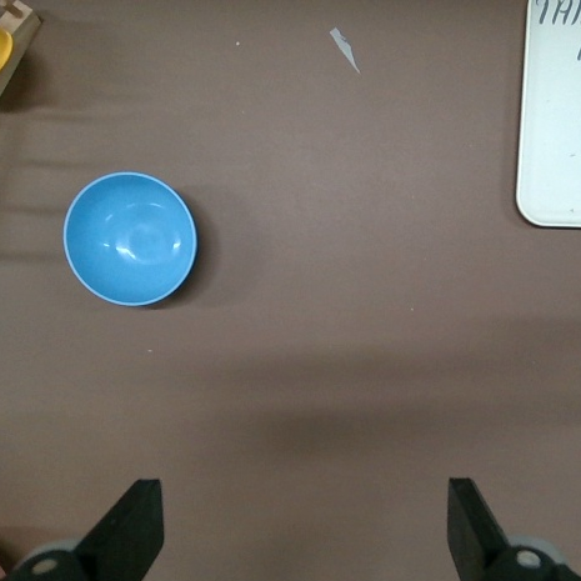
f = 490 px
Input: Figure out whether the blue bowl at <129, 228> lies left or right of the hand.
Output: left
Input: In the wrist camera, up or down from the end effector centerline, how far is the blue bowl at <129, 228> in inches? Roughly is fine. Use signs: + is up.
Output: 5
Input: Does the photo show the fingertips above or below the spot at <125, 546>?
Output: above
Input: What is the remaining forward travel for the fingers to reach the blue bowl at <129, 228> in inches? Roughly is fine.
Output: 15
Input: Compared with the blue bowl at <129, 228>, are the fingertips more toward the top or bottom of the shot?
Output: bottom
